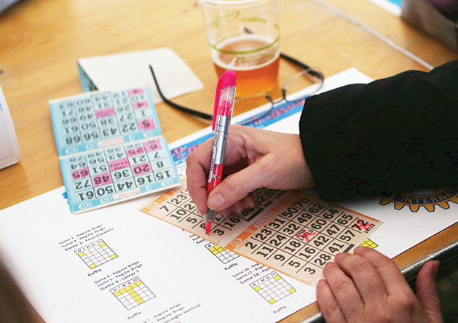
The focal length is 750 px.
1. Estimate the distance between the camera and the pink marker located at x=220, y=135. Report lengths in millimetres. Reply in plain English.
It's roughly 574 mm from the lens.
2. Estimate the distance between the camera and the eyeglasses located at x=267, y=95. Report lengths in millimetres. Reply in plain English.
It's roughly 730 mm from the lens.
3. Estimate the distance between the camera and the pink dauber cap located at x=224, y=104. Report lengths in millimetres. Reply in plain English.
It's roughly 567 mm from the lens.
4. Estimate the distance between the camera and pixel x=141, y=16. Report lengths in millimetres. Reply in plain English.
It's roughly 888 mm from the lens.
5. Estimate the distance between the camera and the orange bingo card located at x=274, y=229. Report lengths in millimetres. Reply in plain English.
It's roughly 577 mm from the lens.
6. Estimate the distance between the camera and the blue bingo card located at x=111, y=148. Report lengths in millimetres. Reply in plain English.
It's roughly 671 mm from the lens.
7. Okay, pixel x=322, y=58 versus pixel x=453, y=149: which one's closer to the camera? Reply in plain English.
pixel x=453, y=149
8. Depth reading at pixel x=356, y=158 (millimetres)? Reply in plain English.
Somewhere near 582 mm.
